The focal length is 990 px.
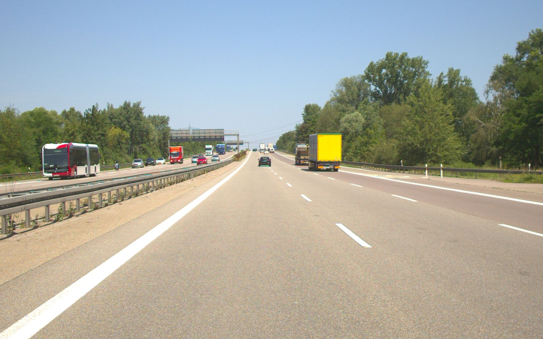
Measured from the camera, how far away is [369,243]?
17.7 metres

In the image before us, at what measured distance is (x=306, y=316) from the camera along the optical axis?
9.52m

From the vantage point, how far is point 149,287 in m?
11.6

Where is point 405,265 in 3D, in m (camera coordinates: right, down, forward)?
(1.92, 1.37, 14.07)

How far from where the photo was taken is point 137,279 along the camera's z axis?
40.4 feet

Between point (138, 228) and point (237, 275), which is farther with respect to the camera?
point (138, 228)

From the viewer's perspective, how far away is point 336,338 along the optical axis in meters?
8.31

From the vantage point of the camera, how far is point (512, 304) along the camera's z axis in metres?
10.4

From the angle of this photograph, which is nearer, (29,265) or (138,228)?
(29,265)

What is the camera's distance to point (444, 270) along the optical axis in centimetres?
1341

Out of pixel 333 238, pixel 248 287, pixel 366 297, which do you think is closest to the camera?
pixel 366 297

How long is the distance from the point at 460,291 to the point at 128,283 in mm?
3968

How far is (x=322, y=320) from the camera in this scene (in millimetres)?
9334

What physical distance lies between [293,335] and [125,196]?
89.9 ft

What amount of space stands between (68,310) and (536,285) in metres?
5.60

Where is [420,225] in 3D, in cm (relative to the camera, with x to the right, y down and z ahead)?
(338, 126, 2241)

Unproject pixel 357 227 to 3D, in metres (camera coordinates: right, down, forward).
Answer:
(1.87, 1.27, 21.55)

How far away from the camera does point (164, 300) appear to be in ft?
34.4

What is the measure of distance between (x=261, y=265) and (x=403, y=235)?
6334mm

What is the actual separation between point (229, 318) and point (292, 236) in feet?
32.1

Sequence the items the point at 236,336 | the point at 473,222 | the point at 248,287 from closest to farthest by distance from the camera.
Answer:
the point at 236,336 < the point at 248,287 < the point at 473,222

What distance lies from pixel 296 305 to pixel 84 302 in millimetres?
2221

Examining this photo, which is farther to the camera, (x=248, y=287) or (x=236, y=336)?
(x=248, y=287)
